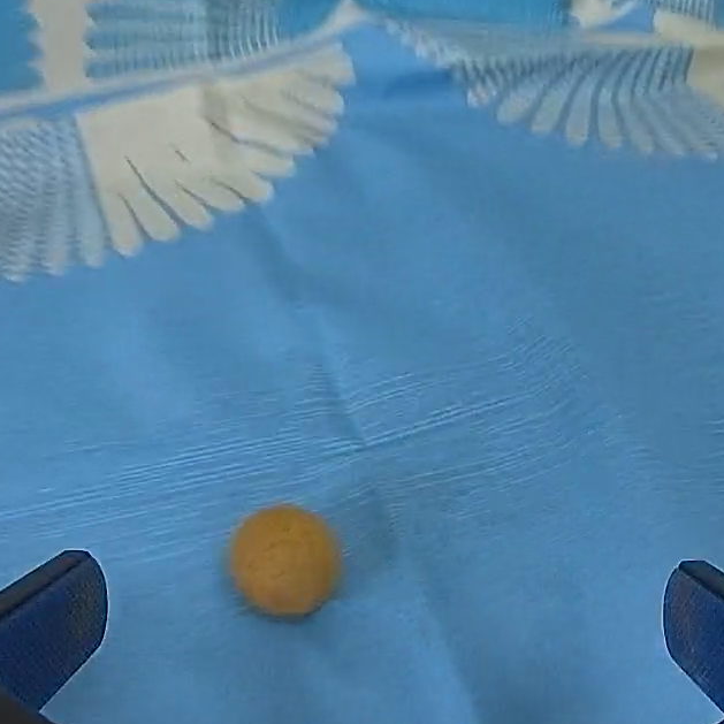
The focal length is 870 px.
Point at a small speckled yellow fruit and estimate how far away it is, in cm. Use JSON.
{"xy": [283, 553], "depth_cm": 18.5}
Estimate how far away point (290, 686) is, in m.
0.174
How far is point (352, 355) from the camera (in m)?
0.255
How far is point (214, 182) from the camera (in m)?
0.325
